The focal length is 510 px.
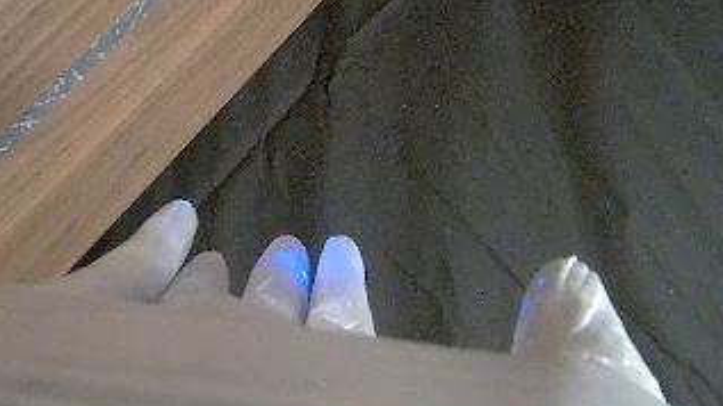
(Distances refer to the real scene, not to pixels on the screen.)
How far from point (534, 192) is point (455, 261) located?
13.6 centimetres

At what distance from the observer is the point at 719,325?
704mm

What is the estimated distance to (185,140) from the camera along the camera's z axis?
1.671 ft

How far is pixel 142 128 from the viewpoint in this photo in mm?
392

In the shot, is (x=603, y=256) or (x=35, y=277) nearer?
(x=35, y=277)

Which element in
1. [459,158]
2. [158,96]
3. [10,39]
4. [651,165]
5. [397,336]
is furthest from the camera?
[651,165]

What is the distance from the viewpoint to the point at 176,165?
0.517 m

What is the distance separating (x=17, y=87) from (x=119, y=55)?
0.071 meters

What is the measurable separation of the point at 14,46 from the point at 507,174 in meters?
0.545

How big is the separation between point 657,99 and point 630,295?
0.824 ft

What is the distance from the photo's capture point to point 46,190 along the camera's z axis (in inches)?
12.45

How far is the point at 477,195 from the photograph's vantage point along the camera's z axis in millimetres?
627

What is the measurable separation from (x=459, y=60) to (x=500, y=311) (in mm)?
285

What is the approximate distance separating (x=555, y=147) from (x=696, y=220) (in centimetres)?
21.9

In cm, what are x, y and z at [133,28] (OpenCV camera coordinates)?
(-13.2, -9.2, 28.5)

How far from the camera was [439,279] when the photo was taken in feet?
1.934

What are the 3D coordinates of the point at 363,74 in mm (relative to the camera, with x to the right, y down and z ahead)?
(-1, -137, 609)

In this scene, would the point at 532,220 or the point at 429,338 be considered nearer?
the point at 429,338

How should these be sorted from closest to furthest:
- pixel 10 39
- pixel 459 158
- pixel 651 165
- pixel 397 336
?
1. pixel 10 39
2. pixel 397 336
3. pixel 459 158
4. pixel 651 165

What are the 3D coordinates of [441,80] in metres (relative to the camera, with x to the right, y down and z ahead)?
(0.092, -0.134, 0.641)

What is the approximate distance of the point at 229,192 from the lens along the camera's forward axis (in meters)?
0.530

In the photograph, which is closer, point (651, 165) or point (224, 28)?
point (224, 28)

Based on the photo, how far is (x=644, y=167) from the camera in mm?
713
